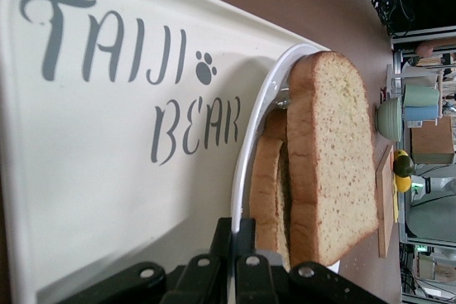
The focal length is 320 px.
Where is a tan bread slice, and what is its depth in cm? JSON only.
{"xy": [333, 215], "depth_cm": 20.1}
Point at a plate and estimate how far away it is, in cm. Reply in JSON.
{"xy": [274, 84], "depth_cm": 20.4}
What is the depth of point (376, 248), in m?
0.80
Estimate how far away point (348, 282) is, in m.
0.10
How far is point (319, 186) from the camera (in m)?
0.19
